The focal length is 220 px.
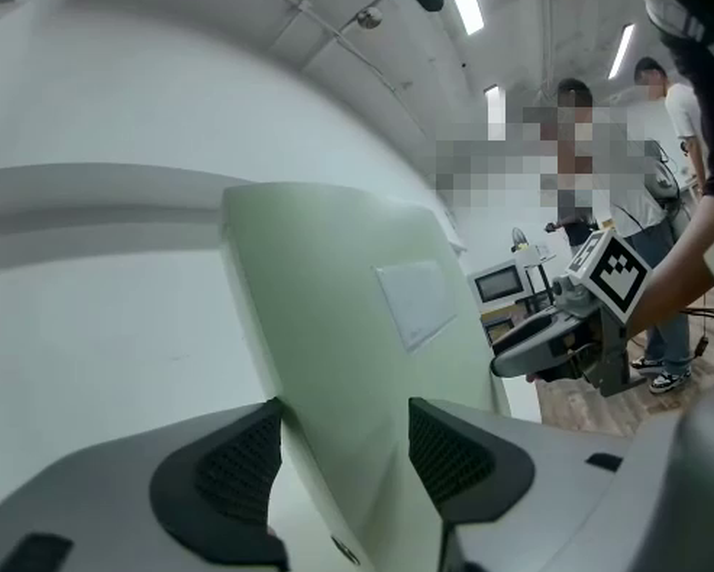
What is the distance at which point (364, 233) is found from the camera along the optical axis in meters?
0.147

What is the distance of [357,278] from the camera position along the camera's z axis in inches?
5.23

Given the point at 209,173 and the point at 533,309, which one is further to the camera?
the point at 533,309

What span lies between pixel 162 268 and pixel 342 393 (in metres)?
0.612

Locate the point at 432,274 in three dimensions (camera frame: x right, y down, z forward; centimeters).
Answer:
(6.4, -1.0, 18.1)

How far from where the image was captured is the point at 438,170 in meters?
4.243

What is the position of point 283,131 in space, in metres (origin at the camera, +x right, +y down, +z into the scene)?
(-0.328, -0.712, 0.843)

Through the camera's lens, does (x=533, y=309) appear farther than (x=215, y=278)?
Yes

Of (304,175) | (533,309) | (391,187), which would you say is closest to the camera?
(304,175)

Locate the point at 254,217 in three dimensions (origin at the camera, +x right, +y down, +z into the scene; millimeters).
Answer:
(-57, -38, 111)

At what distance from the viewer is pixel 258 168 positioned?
0.629 metres

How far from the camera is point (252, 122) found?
0.695 m

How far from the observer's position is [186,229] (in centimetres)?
53.1

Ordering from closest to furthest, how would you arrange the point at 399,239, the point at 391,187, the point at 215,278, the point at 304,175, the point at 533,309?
the point at 399,239
the point at 215,278
the point at 304,175
the point at 391,187
the point at 533,309

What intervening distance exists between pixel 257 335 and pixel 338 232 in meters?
0.078

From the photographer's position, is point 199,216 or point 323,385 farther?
point 199,216

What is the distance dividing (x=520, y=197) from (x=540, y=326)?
5.260m

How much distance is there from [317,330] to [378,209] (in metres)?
0.104

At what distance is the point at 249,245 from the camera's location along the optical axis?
0.106m

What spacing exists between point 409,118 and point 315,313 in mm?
3563

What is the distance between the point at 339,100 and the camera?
75.39 inches

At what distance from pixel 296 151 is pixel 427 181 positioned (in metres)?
3.998

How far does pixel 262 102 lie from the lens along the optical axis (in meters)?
0.813
